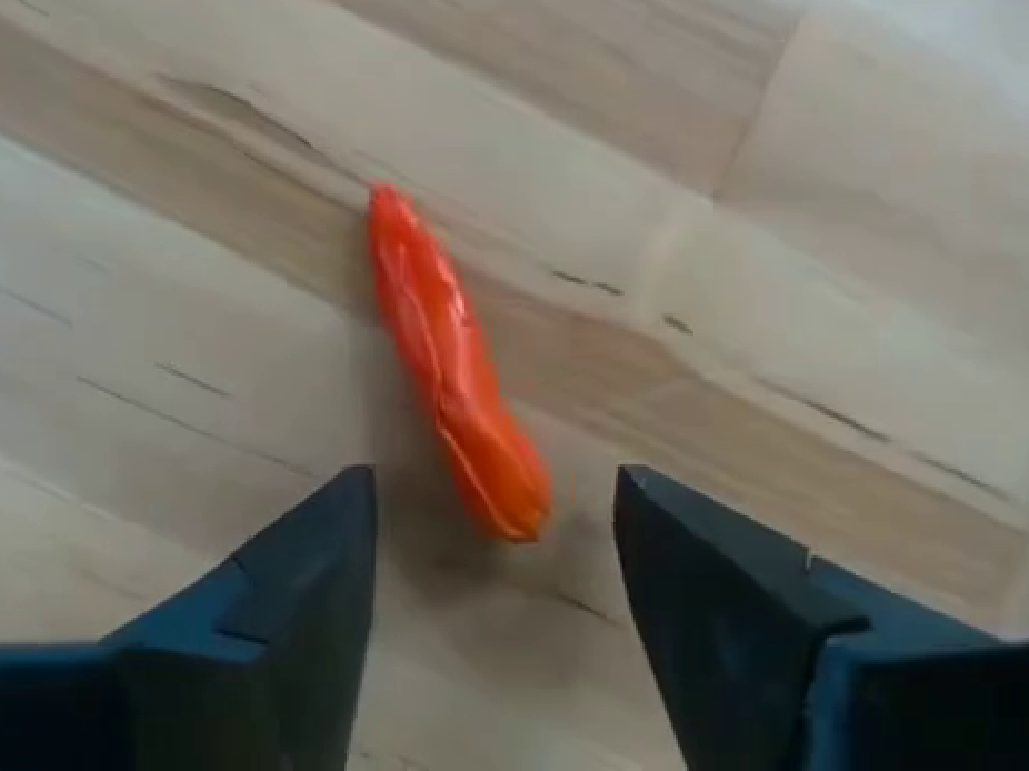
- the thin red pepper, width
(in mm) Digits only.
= 12
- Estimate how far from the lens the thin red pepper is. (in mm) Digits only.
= 106
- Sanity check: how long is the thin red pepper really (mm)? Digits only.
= 58
